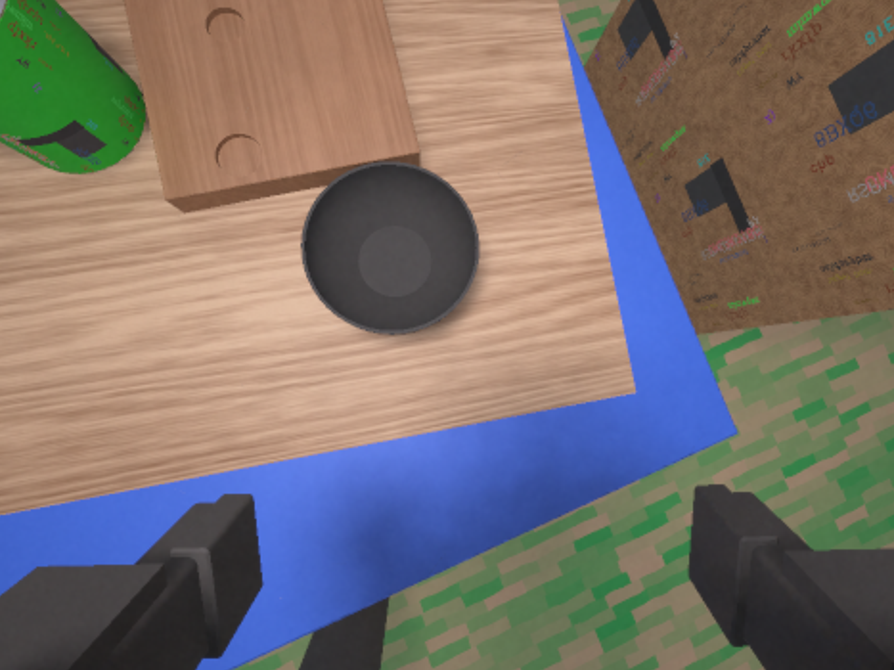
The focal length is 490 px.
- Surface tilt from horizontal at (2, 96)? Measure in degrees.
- 90 degrees
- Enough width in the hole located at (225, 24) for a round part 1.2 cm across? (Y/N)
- Y
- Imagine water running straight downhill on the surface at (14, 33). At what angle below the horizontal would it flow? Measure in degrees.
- 90 degrees
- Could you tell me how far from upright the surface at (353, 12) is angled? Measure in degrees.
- 90 degrees
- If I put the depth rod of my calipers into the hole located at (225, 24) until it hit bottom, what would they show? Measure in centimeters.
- 0.5 cm
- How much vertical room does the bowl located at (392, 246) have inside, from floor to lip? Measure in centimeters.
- 3.8 cm
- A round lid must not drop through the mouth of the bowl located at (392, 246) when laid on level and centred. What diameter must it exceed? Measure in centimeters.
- 9.4 cm
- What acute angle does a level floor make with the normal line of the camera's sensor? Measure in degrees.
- 85 degrees
